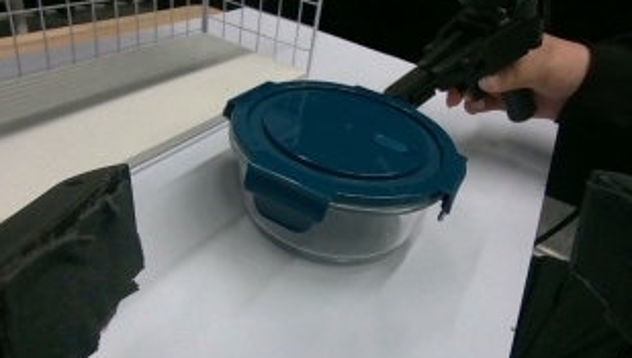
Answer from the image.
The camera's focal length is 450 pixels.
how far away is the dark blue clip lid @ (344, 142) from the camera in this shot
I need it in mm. That's 270 mm.
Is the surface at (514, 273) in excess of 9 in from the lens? yes
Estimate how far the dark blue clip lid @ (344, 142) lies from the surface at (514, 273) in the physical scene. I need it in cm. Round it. Roughly 15 cm in a straight line.
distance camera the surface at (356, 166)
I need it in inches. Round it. Roughly 10 in from the viewpoint.
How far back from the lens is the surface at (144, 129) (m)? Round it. It's about 0.35 m away.
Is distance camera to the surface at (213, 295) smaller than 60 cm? yes
